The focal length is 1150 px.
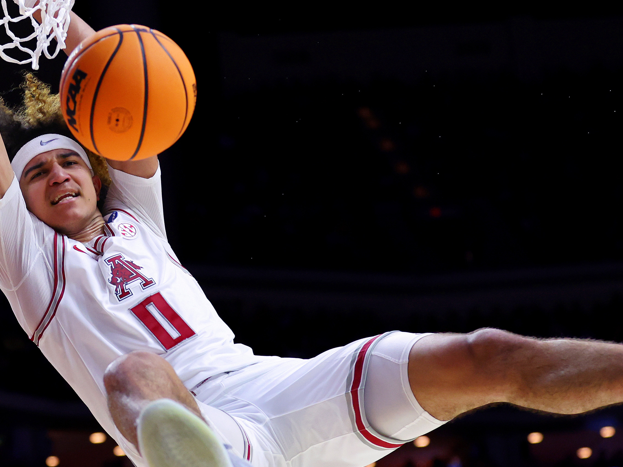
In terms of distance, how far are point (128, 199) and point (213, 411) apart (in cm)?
116

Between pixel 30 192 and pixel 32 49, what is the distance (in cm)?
415

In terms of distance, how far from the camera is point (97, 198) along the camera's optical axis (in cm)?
430

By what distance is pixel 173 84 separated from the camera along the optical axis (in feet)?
12.5

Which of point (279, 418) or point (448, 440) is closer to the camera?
point (279, 418)

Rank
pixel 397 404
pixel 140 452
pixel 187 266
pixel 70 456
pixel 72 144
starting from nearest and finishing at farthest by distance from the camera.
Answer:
pixel 140 452
pixel 397 404
pixel 72 144
pixel 187 266
pixel 70 456

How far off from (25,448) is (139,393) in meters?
11.6

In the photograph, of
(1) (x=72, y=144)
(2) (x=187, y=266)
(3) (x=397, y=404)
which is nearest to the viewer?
(3) (x=397, y=404)

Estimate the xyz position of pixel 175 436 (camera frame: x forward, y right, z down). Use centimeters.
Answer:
(282, -33, 50)

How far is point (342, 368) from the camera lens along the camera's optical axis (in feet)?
12.0

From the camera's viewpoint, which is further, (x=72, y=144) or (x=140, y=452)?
(x=72, y=144)

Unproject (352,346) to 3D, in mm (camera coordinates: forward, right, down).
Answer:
(3678, 130, 358)

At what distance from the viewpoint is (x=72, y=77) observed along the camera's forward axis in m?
3.76

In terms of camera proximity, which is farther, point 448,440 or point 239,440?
point 448,440

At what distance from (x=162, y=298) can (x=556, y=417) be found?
38.7 ft

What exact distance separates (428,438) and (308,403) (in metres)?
13.6

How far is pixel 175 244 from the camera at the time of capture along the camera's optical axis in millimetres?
14320

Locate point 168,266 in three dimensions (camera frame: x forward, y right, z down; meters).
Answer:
(4.01, -0.50, 0.12)

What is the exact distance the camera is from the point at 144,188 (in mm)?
4291

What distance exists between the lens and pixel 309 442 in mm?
3657

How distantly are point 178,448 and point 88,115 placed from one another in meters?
1.33

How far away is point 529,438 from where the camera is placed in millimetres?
16836

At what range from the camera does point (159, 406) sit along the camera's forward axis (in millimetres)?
2823
